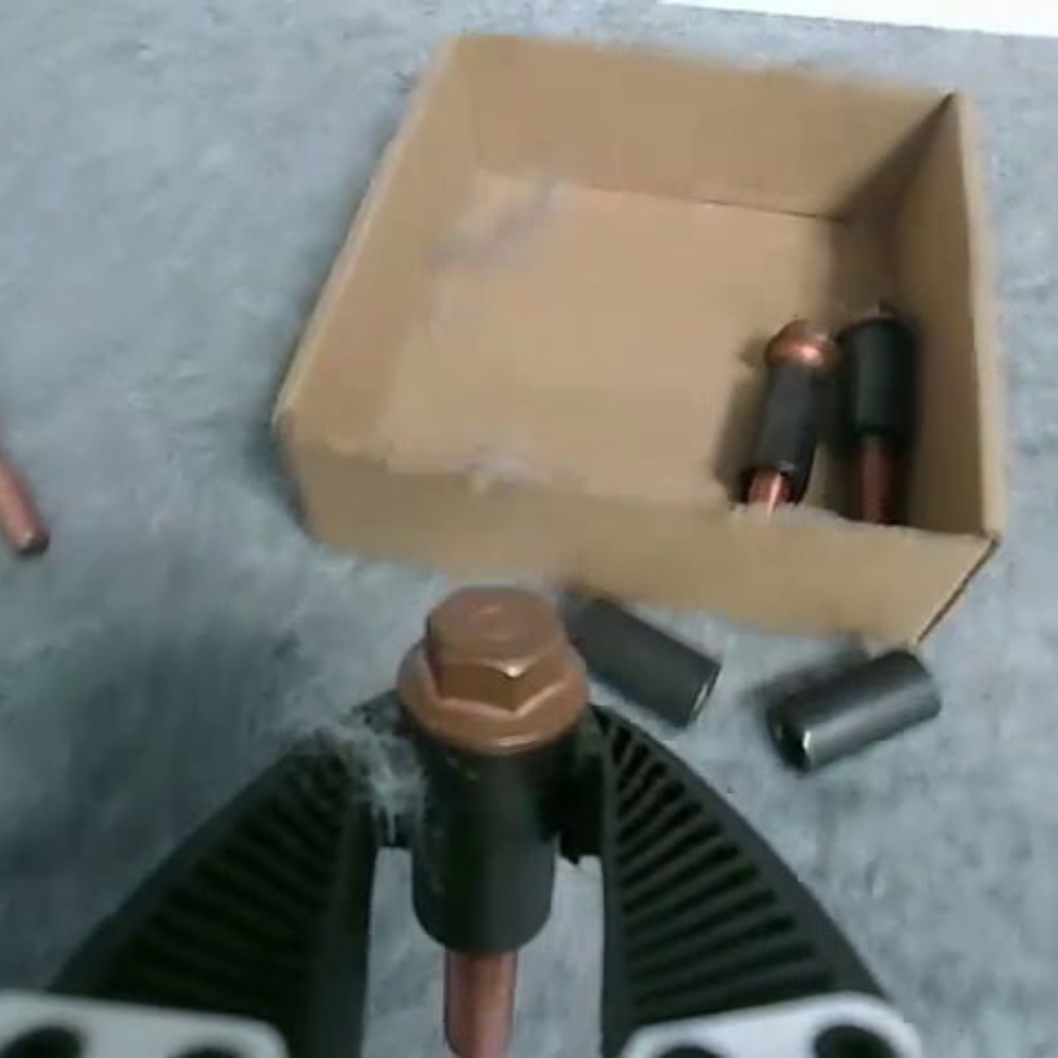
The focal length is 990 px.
Q1. How wide is the cardboard box at pixel <536, 532> from the gripper's point of view? [inches]
A1. Best guess: 6.1 inches.

Q2. Of the two, the worktop at pixel <95, 726> and the sleeved bolt at pixel <486, 851>, which is closest to the camera?
A2. The sleeved bolt, by the look of it.

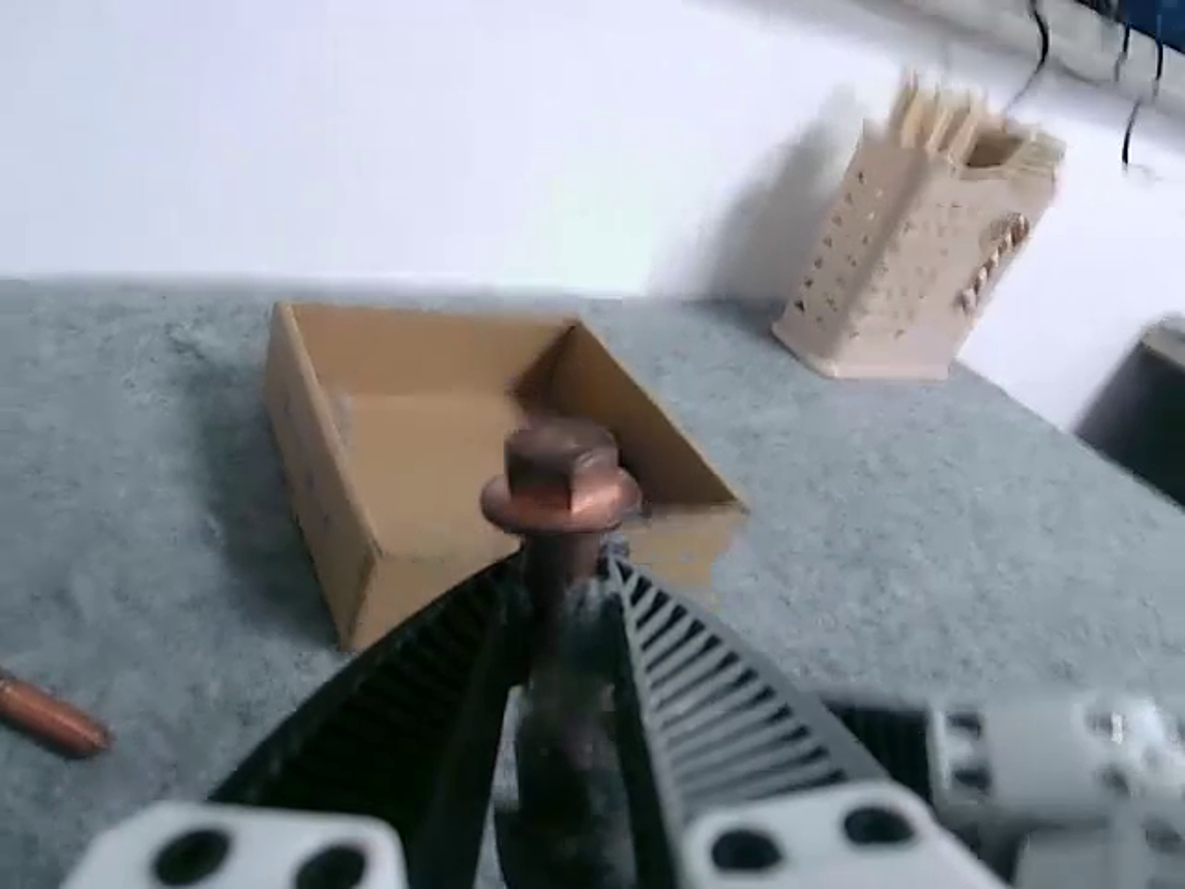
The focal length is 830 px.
Q3. How wide is the perforated holder at pixel <917, 232> from the gripper's point of view? [inches]
A3. Best guess: 5.0 inches.

Q4. Of the two, the copper-coloured bolt at pixel <560, 489> and the perforated holder at pixel <917, 232>, which is closest to the camera?
A4. The copper-coloured bolt, by the look of it.

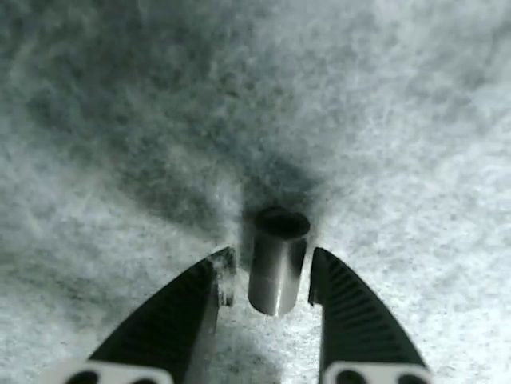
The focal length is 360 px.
Q5. How wide is the sleeve at pixel <277, 265> from the gripper's point of view? [inches]
A5. Best guess: 0.6 inches.

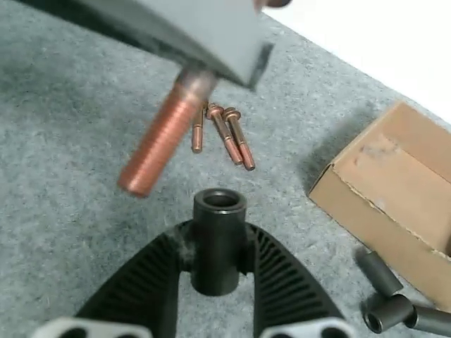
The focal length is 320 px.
Q6. How wide is the black sleeve at pixel <220, 236> from the gripper's point of view? [inches]
A6. Best guess: 0.7 inches.

